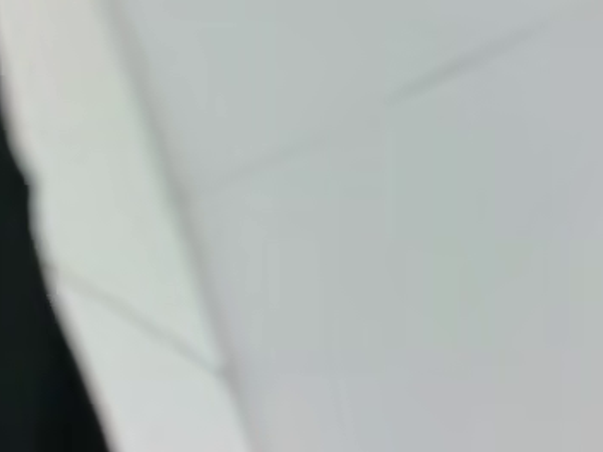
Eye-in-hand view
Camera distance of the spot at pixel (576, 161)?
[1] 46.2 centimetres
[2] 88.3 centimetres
2
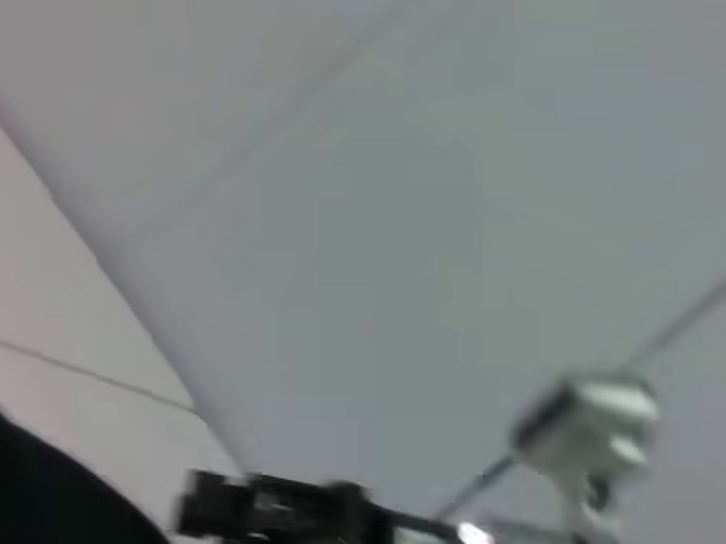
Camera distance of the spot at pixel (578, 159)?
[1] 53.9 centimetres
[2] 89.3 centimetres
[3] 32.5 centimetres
2
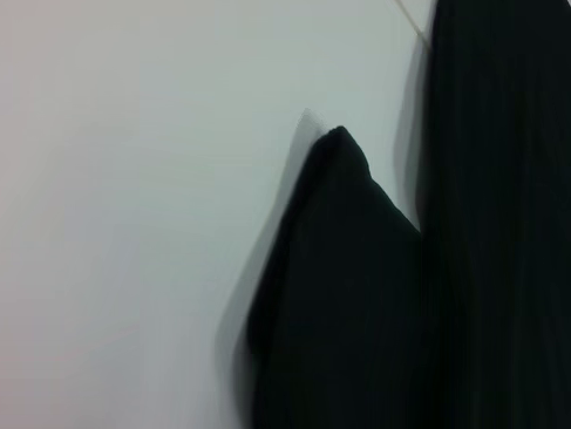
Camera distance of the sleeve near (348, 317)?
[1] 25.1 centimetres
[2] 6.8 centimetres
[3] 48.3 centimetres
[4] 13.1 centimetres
1
